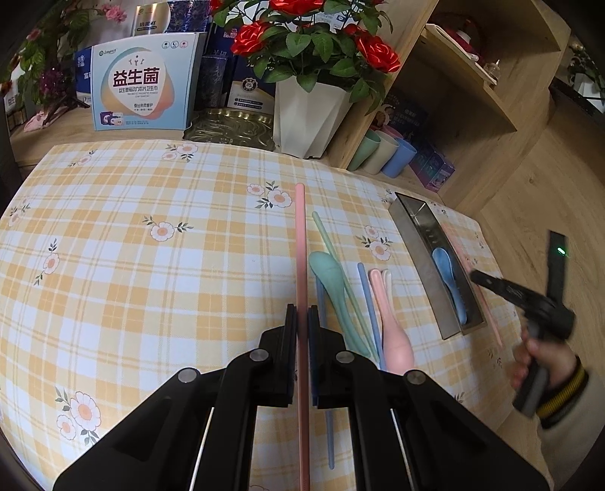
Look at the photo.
[request] Tell me the distance from the viewpoint to the long pink plastic chopstick at <300, 242>. Answer in millimetres. Return JSON.
[reply] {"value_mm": 154}
[request] What distance is the spot at <414, 159> from the camera at (millimetres)? Return JSON.
[reply] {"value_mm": 701}
[request] Compute the depth of the checked yellow desk at <151, 265> in camera coordinates. Answer in millimetres. Return JSON.
[reply] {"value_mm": 216}
[request] I need to know which of the spot at <286, 355> and the spot at <481, 214> is farther from the camera. Return JSON.
[reply] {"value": "spot at <481, 214>"}
